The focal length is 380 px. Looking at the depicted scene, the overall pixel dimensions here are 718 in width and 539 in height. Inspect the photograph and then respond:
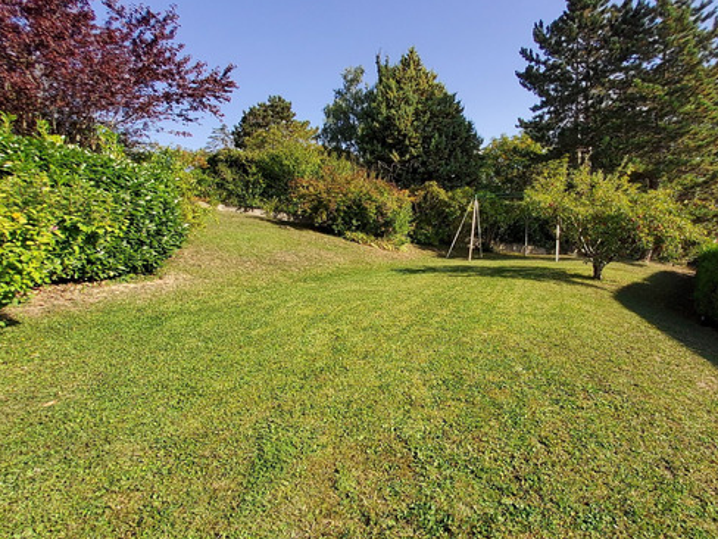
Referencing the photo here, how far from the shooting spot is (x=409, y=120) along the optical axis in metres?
20.0

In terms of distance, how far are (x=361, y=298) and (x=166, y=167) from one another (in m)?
4.14

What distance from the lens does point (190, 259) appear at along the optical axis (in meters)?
7.92

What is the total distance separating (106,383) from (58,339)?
4.51 feet

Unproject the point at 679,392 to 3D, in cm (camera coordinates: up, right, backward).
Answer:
(-104, 272, -278)

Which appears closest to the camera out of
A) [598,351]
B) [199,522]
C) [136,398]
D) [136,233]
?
[199,522]

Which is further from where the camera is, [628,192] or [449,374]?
[628,192]

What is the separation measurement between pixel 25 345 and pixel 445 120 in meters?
20.5

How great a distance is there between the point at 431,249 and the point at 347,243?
4.76m

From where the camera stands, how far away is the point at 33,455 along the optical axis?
7.77 feet

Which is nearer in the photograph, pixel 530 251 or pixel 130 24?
pixel 130 24

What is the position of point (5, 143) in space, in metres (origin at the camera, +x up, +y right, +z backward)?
(1.32, -3.66, -4.70)

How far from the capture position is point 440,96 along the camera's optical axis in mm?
21060

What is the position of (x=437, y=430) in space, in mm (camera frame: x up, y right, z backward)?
(-1054, 535, -2385)

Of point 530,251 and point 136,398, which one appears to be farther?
point 530,251

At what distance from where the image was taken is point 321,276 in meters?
8.82

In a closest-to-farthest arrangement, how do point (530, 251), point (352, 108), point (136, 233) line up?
1. point (136, 233)
2. point (530, 251)
3. point (352, 108)

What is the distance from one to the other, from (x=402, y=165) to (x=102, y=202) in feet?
55.3

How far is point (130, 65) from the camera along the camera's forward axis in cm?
872

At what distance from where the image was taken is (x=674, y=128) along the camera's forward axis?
572 inches

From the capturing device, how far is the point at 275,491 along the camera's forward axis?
196 cm

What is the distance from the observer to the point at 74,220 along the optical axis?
492 centimetres

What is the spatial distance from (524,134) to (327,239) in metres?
16.3
